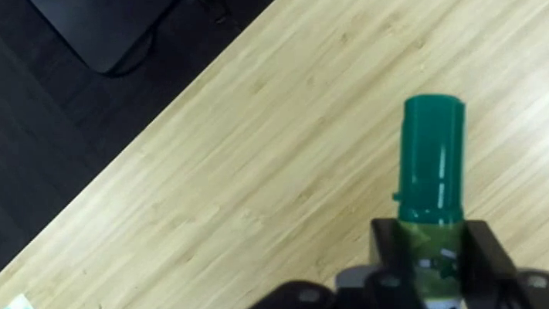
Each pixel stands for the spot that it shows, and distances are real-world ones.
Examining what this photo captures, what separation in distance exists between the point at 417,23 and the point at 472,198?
132 millimetres

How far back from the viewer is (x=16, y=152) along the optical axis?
156.1cm

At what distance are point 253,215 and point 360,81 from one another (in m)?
0.13

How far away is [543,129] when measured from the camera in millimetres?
378

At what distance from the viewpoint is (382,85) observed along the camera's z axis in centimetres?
41.1

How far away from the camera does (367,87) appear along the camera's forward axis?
1.359 ft

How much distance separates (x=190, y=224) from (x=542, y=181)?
0.27 metres

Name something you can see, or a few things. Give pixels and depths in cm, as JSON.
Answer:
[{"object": "green marker", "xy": [432, 205], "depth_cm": 15.2}]

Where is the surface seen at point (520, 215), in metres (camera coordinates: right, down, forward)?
(0.172, 0.042, 0.380)

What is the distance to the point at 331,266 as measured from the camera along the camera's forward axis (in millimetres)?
419

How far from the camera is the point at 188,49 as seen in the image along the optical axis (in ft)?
4.66

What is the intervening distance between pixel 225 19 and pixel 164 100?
0.77 m

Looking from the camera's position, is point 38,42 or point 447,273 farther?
point 38,42

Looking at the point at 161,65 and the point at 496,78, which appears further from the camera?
the point at 161,65

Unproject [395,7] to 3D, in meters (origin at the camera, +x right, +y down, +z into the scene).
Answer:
(0.088, -0.106, 0.411)

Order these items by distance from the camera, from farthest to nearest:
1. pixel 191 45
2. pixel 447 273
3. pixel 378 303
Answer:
pixel 191 45
pixel 447 273
pixel 378 303

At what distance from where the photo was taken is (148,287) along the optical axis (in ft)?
1.52

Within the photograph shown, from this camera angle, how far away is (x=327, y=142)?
1.385 feet
